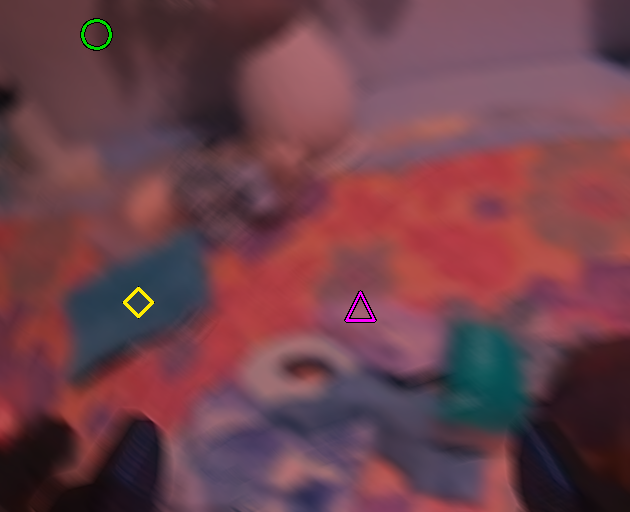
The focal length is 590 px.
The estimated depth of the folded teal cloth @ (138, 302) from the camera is 0.408 metres.
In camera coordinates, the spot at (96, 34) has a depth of 0.583 metres.
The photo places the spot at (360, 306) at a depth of 0.329 metres.
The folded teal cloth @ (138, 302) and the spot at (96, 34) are 0.346 metres apart.
